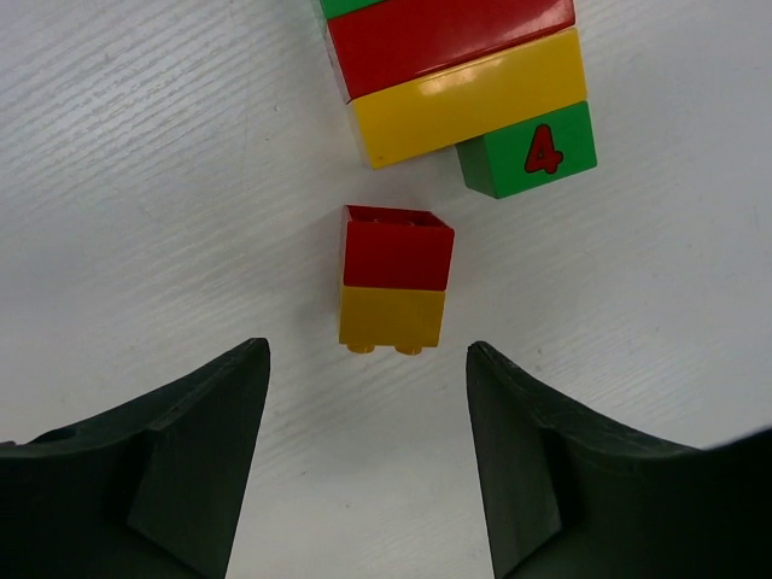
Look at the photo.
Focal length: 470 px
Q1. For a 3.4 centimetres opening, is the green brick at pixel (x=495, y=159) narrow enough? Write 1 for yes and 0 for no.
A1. 1

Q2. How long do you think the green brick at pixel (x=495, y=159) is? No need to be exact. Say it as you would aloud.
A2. four centimetres

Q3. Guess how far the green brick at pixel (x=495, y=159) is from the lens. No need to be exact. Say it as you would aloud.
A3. thirteen centimetres

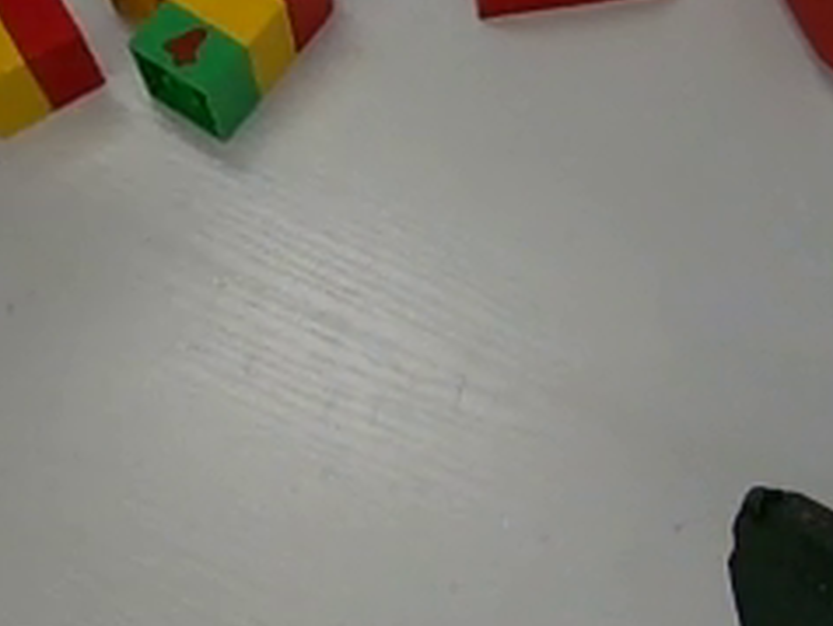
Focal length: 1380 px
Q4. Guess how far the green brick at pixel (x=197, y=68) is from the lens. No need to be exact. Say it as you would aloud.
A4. forty centimetres

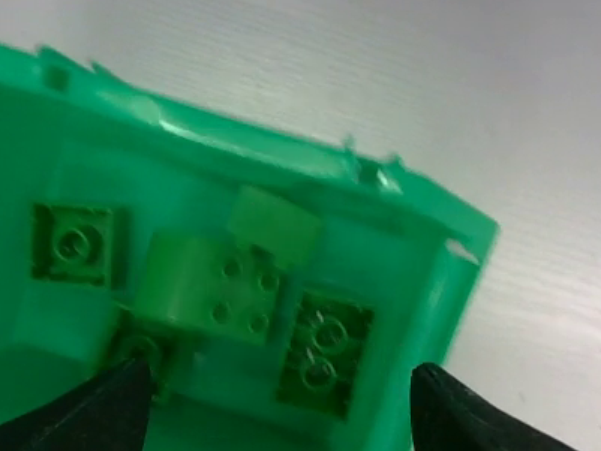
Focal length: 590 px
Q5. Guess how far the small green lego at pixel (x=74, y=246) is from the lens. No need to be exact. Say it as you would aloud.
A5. twenty-three centimetres

